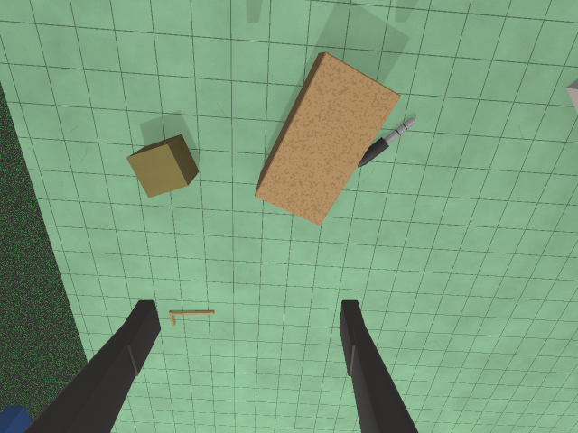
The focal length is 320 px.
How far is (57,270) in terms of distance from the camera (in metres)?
1.167

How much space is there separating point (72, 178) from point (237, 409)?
1.287 ft

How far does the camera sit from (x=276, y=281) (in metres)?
0.368

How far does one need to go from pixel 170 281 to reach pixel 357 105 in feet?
0.926

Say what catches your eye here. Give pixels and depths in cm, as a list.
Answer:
- plug (384,142): 28.5 cm
- box (323,138): 23.3 cm
- block (163,166): 26.6 cm
- hex key (188,313): 38.4 cm

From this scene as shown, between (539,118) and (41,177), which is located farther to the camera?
(41,177)

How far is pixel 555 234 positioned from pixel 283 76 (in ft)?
1.087

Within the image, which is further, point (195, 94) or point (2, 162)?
point (2, 162)

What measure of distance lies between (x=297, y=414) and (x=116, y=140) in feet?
1.481

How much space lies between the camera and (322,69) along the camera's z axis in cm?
21.3

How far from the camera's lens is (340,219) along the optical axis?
0.331 metres

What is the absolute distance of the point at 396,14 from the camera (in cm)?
25.0

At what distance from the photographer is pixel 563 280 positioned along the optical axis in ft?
1.204

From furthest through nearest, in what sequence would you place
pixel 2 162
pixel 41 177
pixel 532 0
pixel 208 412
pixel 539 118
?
pixel 2 162, pixel 208 412, pixel 41 177, pixel 539 118, pixel 532 0

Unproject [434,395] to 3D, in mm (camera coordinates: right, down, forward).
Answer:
(213, 261, 460)

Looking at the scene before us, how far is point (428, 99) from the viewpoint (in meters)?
0.278

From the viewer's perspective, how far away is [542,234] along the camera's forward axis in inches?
13.36

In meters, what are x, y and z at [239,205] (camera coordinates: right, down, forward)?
(-0.050, -0.012, 0.324)
